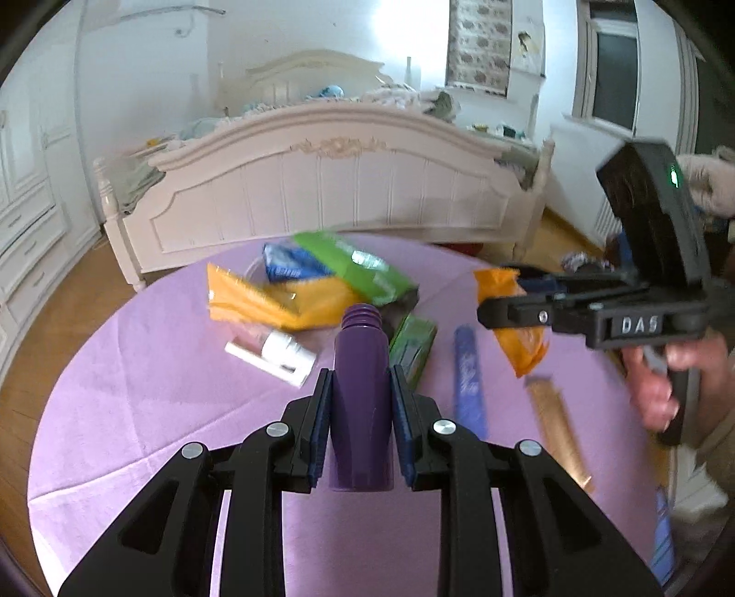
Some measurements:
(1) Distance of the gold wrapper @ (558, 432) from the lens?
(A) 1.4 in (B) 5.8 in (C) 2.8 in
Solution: B
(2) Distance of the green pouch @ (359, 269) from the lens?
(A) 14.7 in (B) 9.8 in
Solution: B
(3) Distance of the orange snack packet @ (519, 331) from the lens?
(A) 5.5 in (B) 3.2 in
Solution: A
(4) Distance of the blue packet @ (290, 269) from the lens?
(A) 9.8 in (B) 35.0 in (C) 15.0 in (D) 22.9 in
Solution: A
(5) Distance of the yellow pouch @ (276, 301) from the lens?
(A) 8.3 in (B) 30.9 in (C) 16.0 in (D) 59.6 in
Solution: A
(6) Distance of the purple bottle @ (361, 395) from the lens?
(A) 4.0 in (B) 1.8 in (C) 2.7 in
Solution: A
